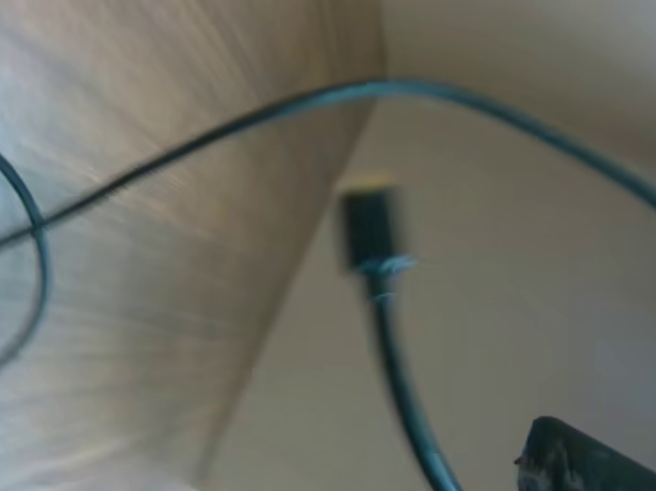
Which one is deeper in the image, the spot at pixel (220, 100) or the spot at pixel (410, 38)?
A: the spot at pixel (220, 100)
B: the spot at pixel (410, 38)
B
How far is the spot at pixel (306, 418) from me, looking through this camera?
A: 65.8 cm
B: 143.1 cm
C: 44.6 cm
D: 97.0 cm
D
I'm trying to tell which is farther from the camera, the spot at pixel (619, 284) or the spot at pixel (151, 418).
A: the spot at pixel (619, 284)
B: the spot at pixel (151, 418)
A
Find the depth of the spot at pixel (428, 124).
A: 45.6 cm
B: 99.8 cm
B
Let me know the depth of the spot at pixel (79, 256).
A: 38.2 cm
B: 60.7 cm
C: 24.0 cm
A
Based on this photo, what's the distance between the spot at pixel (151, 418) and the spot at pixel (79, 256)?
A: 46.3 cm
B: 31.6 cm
B
